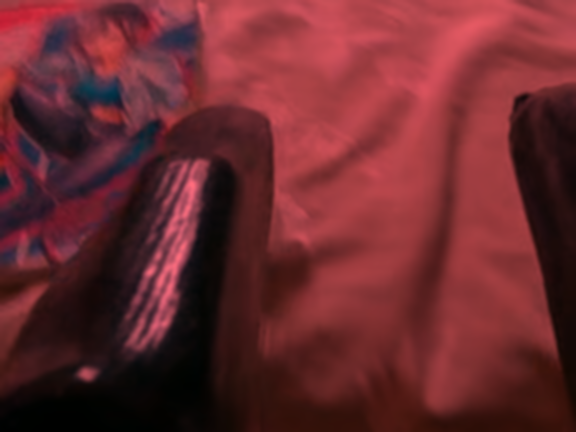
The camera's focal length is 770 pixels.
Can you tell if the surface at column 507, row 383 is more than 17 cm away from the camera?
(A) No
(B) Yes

B

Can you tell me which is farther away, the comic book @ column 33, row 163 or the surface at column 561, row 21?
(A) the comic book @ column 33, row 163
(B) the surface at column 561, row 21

B

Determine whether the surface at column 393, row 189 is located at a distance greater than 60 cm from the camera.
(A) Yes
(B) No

B

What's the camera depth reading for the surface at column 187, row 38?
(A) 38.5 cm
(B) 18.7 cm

A

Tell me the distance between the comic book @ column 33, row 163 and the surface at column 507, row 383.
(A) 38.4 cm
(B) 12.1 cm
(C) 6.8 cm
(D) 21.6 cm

D

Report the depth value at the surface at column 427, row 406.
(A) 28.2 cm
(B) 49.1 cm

A

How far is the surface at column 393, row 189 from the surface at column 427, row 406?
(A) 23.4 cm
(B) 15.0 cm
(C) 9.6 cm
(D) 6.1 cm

C

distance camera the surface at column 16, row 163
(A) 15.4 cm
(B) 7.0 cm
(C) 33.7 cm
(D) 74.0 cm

C

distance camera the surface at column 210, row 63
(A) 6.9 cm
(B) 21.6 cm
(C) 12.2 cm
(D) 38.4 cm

D

